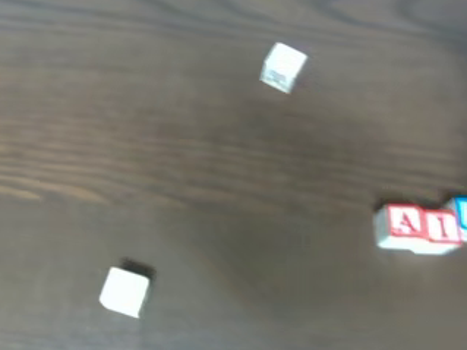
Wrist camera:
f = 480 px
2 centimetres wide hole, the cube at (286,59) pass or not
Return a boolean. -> False
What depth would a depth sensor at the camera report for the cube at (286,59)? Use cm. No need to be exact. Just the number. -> 46
